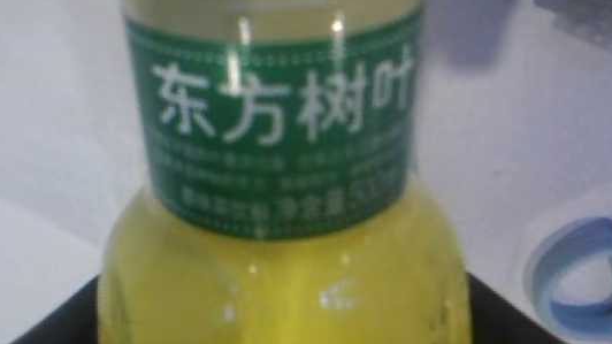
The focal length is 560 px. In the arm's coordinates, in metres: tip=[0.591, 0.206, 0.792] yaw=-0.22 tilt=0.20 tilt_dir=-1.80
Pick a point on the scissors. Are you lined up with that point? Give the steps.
Scissors: at (611, 319)
Spot straight below the gripper: (282, 235)
Offset right in the image ≈ 0.089 m
Offset up in the image ≈ -0.026 m
Image right, in the arm's axes = (cos(yaw), sin(yaw)) = (cos(-0.22), sin(-0.22)) = (0.976, -0.218)
Image up, in the arm's axes = (-sin(yaw), cos(yaw)) = (0.218, 0.976)
Move = offset right × image right + offset up × image up = 0.089 × (0.976, -0.218) + (-0.026) × (0.218, 0.976) = (0.081, -0.045) m
Goal = tip + move = (0.591, 0.206) + (0.081, -0.045) = (0.672, 0.161) m
Length of the move = √(0.081² + (-0.045)²) = 0.093 m
Lined up (within 0.02 m)? 0.093 ≥ 0.02, so no
